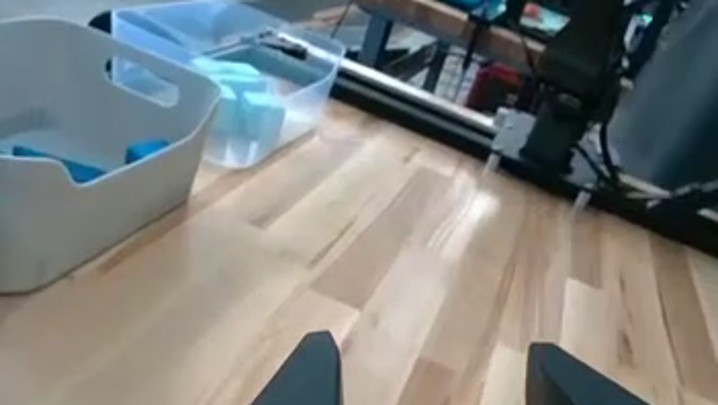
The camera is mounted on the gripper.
pixel 651,354 camera distance - 46.7 cm
pixel 641,373 depth estimate - 43.9 cm
measured depth of pixel 330,271 - 44.9 cm
pixel 651,156 z-depth - 73.5 cm
foreground pick, pixel 136,391 vs pixel 248,33 - pixel 136,391
